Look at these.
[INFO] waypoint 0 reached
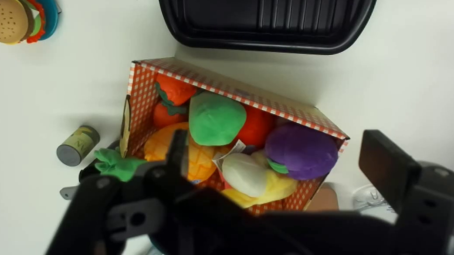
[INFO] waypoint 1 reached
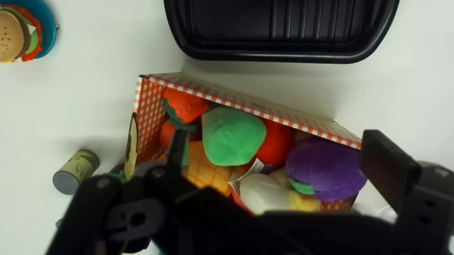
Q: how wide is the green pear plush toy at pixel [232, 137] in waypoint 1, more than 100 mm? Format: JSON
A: {"estimate": false}
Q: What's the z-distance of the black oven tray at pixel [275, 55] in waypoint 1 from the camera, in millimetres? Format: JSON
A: {"estimate_mm": 384}
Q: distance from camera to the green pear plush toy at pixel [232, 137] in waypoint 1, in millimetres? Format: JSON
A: {"estimate_mm": 320}
